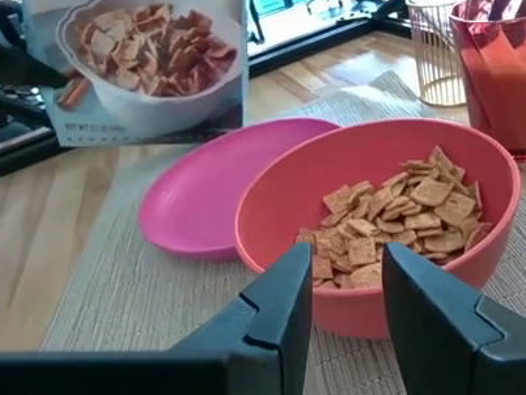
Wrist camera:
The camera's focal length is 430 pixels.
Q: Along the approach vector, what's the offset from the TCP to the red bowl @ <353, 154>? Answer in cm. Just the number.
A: 17.4
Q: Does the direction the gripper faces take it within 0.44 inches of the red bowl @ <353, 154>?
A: no
